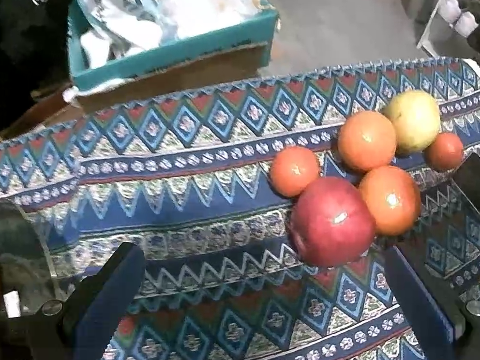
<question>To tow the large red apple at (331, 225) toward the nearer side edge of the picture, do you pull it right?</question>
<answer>yes</answer>
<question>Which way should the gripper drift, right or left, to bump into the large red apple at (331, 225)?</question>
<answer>right</answer>
